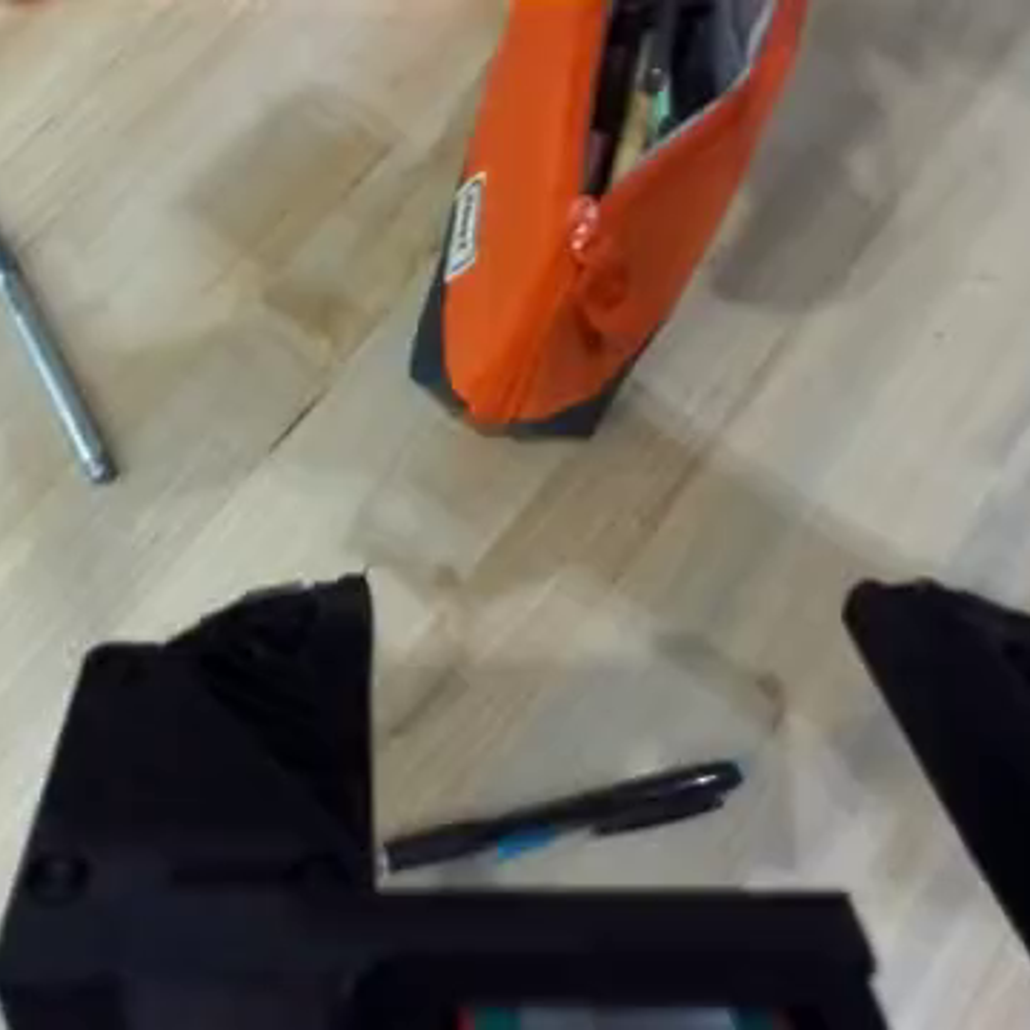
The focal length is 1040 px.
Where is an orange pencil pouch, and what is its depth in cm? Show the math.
Position in the image: (628, 75)
Endpoints: (465, 166), (714, 233)
Span in the image = √((714 − 465)² + (233 − 166)²) = 258 px
Physical span ≈ 9.3 cm
Depth = focal length × physical span / span in the image = 1040 × 9.3 / 258 = 37.5 cm
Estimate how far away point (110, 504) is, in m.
0.402
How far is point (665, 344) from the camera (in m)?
0.418
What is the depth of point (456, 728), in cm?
37.9
